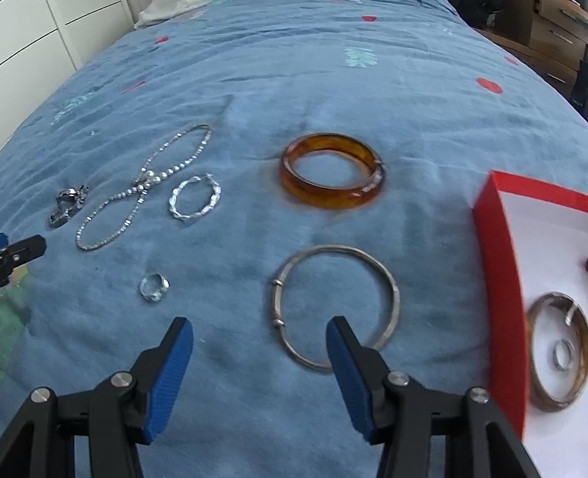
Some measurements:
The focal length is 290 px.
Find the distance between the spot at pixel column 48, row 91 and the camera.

820 millimeters.

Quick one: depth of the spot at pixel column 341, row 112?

252 millimeters.

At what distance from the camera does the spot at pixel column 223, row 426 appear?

118 millimeters.

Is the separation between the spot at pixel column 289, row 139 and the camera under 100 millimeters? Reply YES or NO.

NO.

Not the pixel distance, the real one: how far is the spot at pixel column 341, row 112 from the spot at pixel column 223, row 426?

261 millimeters.

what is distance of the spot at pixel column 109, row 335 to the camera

149 millimeters.

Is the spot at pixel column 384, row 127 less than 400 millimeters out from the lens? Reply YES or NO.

YES.

